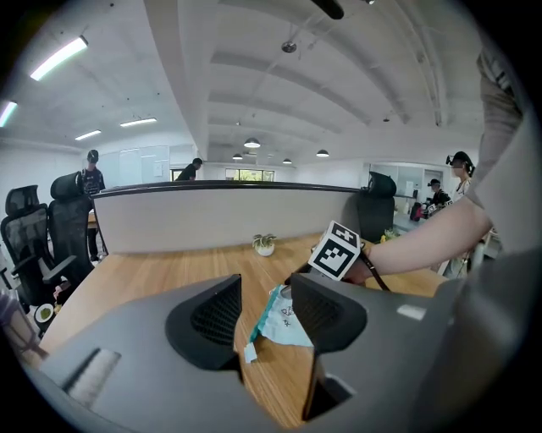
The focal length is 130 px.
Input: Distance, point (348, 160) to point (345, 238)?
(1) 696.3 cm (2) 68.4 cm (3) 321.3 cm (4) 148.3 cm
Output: 1
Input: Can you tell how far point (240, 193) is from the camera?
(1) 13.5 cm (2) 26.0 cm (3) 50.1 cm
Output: 3
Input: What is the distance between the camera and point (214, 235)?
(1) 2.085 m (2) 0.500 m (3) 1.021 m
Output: 2
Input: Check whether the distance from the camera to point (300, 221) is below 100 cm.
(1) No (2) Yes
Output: 2
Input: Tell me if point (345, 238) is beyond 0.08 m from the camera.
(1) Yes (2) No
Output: 1
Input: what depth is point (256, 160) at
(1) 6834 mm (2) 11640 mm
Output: 1
